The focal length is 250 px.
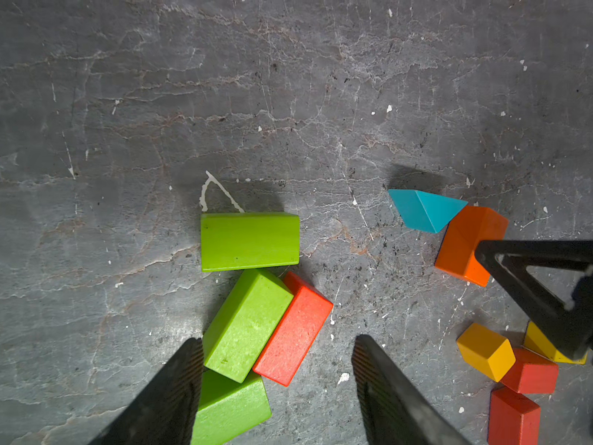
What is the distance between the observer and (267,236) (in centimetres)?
15.0

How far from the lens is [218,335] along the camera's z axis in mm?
149

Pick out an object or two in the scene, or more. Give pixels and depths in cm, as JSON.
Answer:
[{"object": "green bar", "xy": [247, 323], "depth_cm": 15.2}]

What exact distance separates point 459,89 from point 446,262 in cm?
14.7

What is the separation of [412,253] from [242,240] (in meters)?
0.163

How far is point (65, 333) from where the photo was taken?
0.142 meters

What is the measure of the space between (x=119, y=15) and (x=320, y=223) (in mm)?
177

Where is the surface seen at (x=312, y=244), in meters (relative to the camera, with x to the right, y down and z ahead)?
(0.012, 0.016, 0.196)

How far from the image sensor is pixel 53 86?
127 millimetres

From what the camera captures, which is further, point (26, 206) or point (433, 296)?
point (433, 296)

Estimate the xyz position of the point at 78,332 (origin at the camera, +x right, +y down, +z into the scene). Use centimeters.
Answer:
(-13.3, 6.3, 14.4)

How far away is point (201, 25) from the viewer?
5.91 inches

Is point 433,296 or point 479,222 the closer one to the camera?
point 479,222

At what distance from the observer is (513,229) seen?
28.2 cm

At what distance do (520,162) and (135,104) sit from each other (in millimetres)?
354

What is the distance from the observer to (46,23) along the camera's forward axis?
0.122 metres

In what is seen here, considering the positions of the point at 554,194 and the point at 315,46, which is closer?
the point at 315,46

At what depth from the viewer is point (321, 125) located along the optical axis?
0.615 ft
